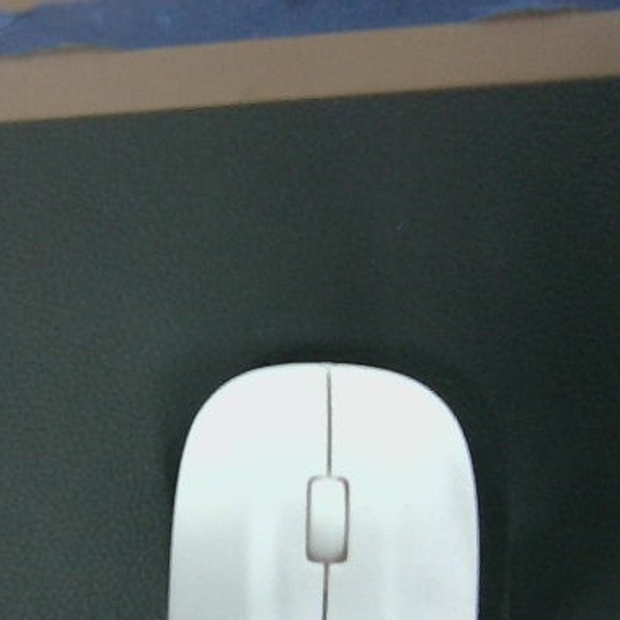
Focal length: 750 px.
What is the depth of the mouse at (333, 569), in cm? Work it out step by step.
True span ≈ 5.9 cm
Endpoints: (170, 569), (478, 569)
Apparent span = 478 − 170 = 308 px
Distance from the camera = focal length × true span / apparent span = 750 × 5.9 / 308 = 14.4 cm
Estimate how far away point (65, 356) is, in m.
0.153
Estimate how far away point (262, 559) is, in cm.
14.2
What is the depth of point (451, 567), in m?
0.141
